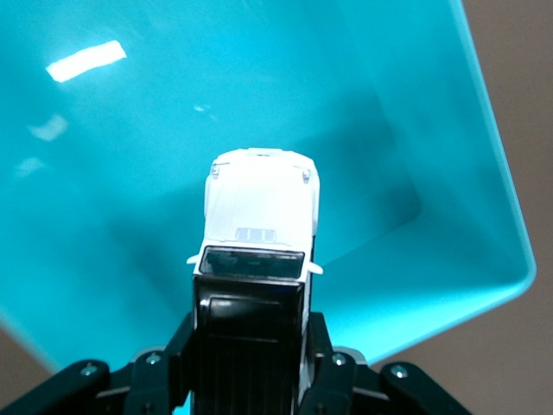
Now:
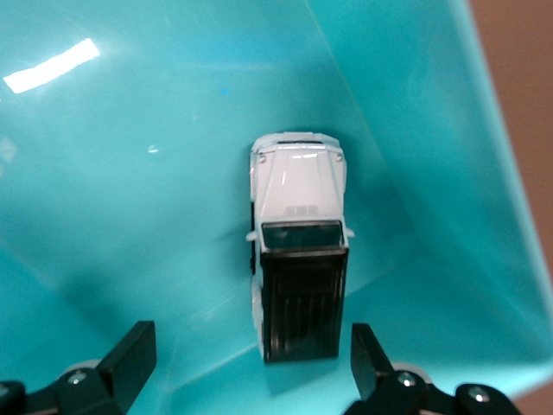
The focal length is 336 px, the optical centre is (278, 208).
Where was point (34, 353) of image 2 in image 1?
[92, 272]
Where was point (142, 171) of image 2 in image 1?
[187, 126]
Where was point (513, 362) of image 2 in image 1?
[493, 286]
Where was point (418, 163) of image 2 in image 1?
[420, 124]
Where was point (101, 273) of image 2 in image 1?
[145, 216]
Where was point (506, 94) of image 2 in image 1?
[498, 77]
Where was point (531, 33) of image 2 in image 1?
[520, 25]
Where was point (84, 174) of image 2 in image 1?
[139, 126]
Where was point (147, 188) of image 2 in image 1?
[190, 141]
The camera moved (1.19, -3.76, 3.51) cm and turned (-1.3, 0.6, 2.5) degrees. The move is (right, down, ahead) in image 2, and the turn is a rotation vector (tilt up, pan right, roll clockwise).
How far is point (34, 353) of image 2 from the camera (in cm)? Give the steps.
Same point in image 1: (92, 272)
Lens distortion: small
With the camera's turn undone = (92, 272) rotated by (1.3, -0.6, -2.5) degrees = (91, 273)
Disparity in y = 273 - 353 = -80 px
Pixels from centre = 273 - 208 = 65 px
Depth = (focal length × move down - pixels from centre × move ahead) / disparity = (336 × (-3.76) - 65 × 3.51) / (-80) = (-1263.36 - 228.15) / (-80) = -1491.51 / (-80) = 18.6 cm
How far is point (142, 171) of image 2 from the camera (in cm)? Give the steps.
Same point in image 1: (187, 126)
Lens distortion: small
With the camera's turn undone = (187, 126) rotated by (1.3, -0.6, -2.5) degrees = (179, 122)
Disparity in y = 122 - 171 = -49 px
Pixels from centre = 122 - 208 = -86 px
Depth = (focal length × move down - pixels from centre × move ahead) / disparity = (336 × (-3.76) - (-86) × 3.51) / (-49) = (-1263.36 - (-301.86)) / (-49) = -961.5 / (-49) = 19.6 cm
